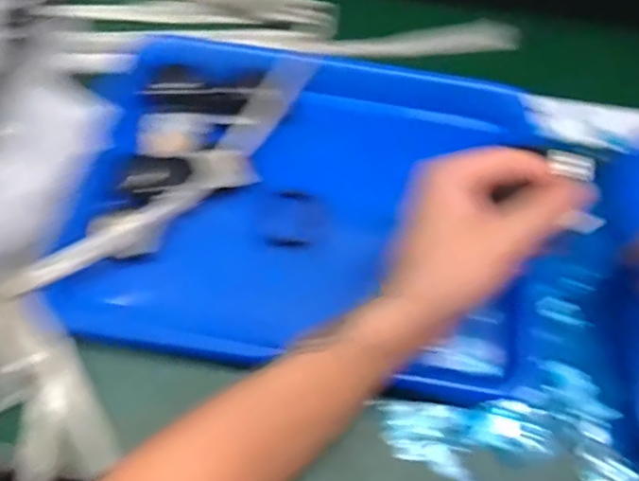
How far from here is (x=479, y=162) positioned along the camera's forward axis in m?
0.344

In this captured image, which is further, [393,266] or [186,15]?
[186,15]

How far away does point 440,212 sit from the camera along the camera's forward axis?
339mm

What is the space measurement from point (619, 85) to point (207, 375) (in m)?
0.563

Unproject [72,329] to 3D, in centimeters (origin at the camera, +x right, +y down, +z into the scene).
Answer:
(-16.1, 5.7, 40.8)

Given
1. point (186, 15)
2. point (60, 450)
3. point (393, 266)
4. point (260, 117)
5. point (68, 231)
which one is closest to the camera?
point (393, 266)

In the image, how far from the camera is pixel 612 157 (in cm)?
49.9

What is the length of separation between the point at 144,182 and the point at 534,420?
32.0 cm

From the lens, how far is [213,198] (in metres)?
0.464

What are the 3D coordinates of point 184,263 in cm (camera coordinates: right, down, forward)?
(-9.7, 1.7, 45.0)

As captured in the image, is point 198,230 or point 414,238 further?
point 198,230

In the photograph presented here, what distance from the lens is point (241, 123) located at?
1.558ft

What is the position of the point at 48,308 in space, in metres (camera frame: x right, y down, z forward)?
(-0.176, 0.044, 0.409)

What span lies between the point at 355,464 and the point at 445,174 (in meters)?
0.222

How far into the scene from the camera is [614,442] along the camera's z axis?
406mm

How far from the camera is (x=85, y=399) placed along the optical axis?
0.396 m

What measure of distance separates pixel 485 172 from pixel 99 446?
0.286 metres

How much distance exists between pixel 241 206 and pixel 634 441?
308 mm

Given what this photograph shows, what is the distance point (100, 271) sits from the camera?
433 mm

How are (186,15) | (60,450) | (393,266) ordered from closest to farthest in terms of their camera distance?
(393,266) < (60,450) < (186,15)

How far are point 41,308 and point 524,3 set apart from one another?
26.77 inches

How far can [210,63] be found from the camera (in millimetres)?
501
